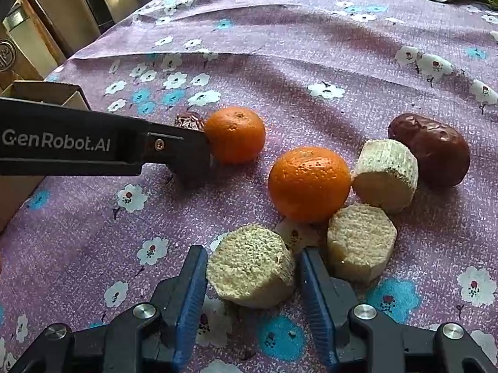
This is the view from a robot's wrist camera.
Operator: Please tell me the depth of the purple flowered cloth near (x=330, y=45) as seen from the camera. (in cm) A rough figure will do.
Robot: Around 24 cm.
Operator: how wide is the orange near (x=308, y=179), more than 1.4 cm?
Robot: yes
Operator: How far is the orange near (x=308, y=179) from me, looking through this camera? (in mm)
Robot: 121 mm, roughly.
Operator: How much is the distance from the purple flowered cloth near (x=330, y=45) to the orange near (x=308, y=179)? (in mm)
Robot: ~170 mm
